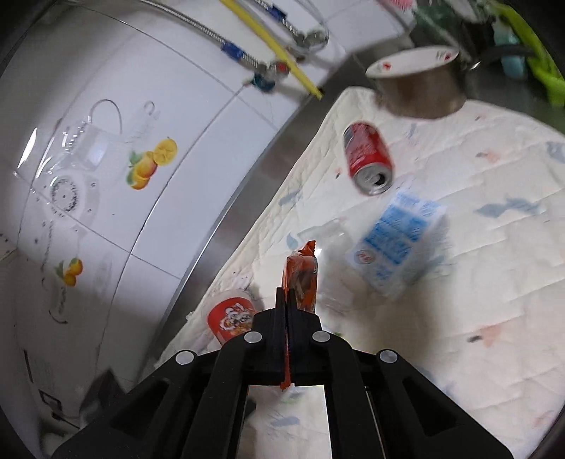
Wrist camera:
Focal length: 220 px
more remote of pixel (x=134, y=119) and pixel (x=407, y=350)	pixel (x=134, y=119)
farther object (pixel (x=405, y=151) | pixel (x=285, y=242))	pixel (x=285, y=242)
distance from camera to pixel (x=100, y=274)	279 mm
